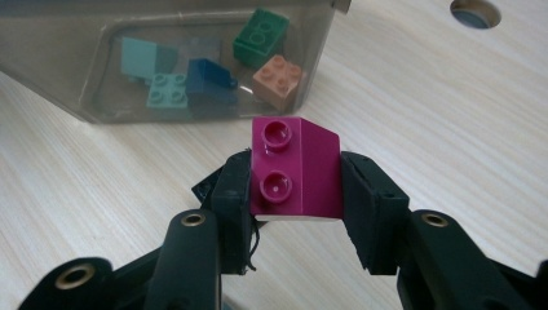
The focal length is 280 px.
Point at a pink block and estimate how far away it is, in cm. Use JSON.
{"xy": [295, 149], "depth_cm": 9.0}
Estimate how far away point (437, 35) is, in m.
0.277
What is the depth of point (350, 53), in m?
0.267
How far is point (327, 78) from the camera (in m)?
0.254
